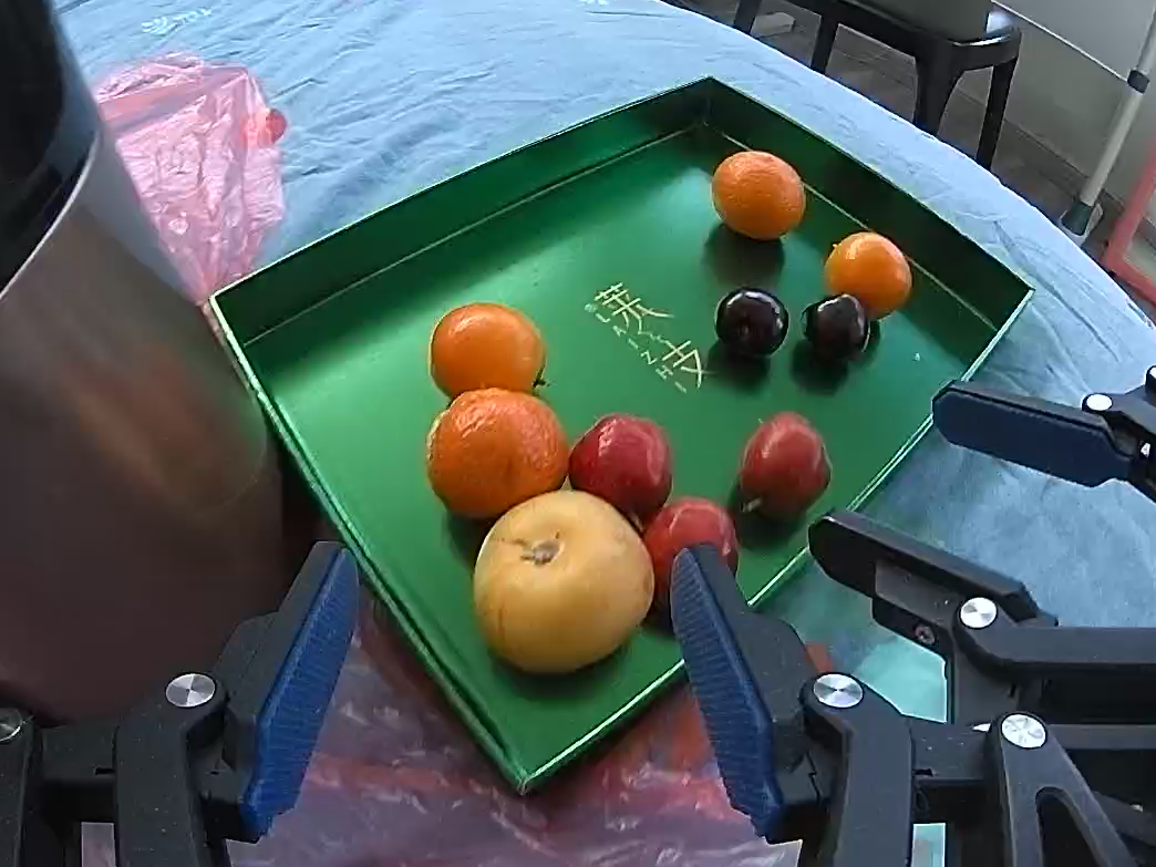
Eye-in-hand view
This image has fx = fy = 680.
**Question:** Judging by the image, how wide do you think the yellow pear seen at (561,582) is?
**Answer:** 51 millimetres

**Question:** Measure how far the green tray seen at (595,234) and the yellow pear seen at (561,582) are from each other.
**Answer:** 192 millimetres

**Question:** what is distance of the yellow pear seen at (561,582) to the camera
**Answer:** 171 millimetres

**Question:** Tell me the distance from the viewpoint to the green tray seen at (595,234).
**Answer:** 316 millimetres

